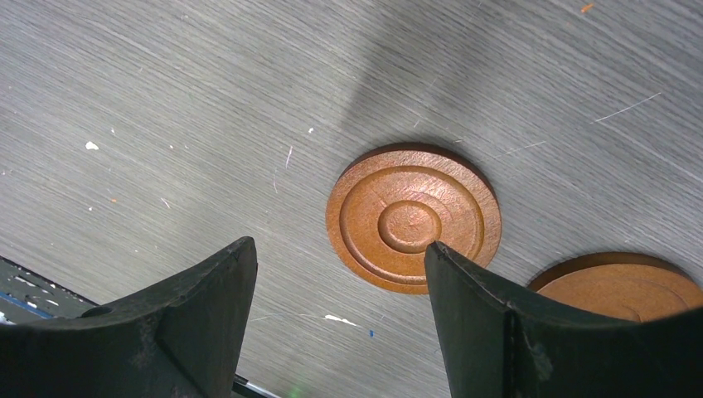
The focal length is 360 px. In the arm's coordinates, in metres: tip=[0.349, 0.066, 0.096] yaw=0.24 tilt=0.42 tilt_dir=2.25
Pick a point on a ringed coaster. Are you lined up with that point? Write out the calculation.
Ringed coaster: at (411, 198)
Where the gripper would land: (365, 175)
Offset right in the image ≈ 0.028 m
Offset up in the image ≈ -0.014 m
Image right, in the arm's axes = (cos(yaw), sin(yaw)) = (cos(0.24), sin(0.24)) = (0.971, 0.238)
Image up, in the arm's axes = (-sin(yaw), cos(yaw)) = (-0.238, 0.971)
Move = offset right · image right + offset up · image up = 0.028 · (0.971, 0.238) + (-0.014) · (-0.238, 0.971) = (0.031, -0.007) m
Target = tip + move = (0.349, 0.066) + (0.031, -0.007) = (0.380, 0.059) m
Distance to move = √(0.031² + (-0.007)²) = 0.032 m
Lined up (within 0.02 m)? 0.032 ≥ 0.02, so no
